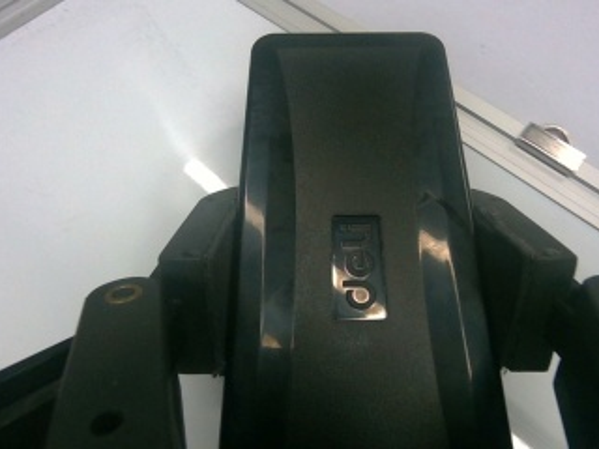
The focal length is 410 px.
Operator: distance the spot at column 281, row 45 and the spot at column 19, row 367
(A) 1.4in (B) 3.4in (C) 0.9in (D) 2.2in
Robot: (B) 3.4in
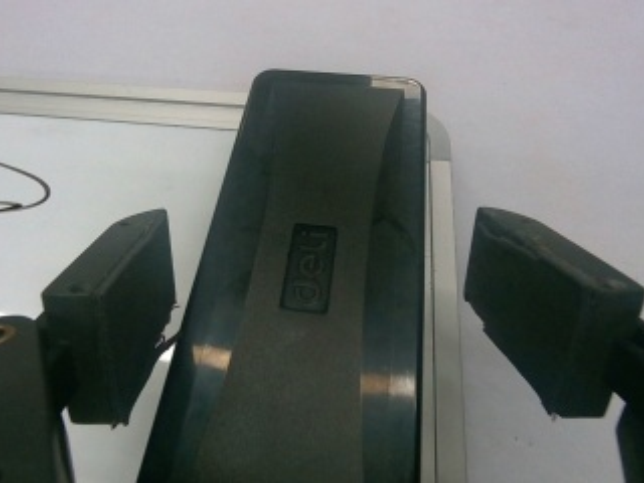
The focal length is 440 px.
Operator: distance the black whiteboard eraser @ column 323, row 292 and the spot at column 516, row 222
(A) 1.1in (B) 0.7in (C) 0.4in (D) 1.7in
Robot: (D) 1.7in
